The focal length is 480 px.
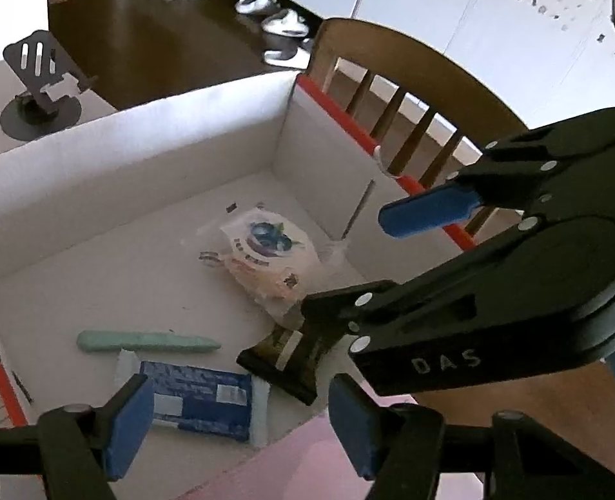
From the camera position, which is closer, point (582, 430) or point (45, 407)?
point (45, 407)

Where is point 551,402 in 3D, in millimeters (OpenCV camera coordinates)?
(807, 477, 1373)

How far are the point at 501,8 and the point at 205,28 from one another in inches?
50.28

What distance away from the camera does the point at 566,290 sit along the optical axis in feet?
0.350

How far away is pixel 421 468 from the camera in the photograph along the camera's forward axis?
76mm

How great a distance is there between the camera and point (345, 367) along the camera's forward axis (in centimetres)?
34.2

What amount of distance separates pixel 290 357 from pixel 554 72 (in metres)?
1.592

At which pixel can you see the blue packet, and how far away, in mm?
[198,401], 281 mm

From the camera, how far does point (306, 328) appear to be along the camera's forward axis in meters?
0.315

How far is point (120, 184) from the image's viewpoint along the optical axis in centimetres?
32.3

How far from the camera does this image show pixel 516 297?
115 millimetres

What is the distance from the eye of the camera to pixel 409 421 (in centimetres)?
9.4

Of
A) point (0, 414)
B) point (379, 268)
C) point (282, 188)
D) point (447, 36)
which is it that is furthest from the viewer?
point (447, 36)

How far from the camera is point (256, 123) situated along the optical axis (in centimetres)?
37.9

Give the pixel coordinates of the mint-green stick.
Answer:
[147,341]

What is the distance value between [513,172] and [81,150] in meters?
0.245

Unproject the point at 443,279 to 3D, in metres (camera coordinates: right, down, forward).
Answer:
(0.041, 0.009, 0.143)

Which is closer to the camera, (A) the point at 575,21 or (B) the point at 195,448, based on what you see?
(B) the point at 195,448

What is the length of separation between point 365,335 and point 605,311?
74 millimetres
